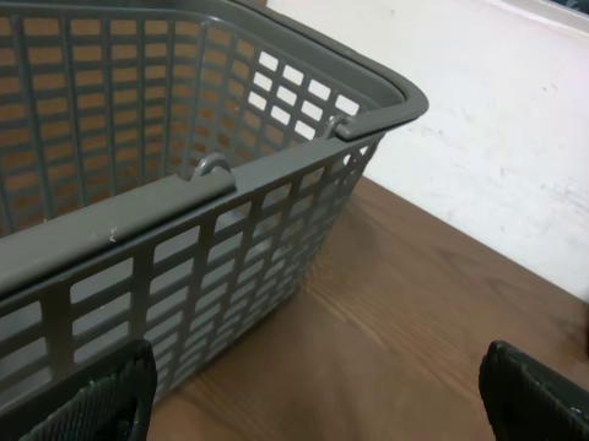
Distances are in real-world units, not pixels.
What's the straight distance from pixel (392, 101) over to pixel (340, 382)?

About 28.7 cm, straight-line.

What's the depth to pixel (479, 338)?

Pixel (479, 338) sits about 51.2 cm away.

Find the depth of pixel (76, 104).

Roughly 39.1 cm.

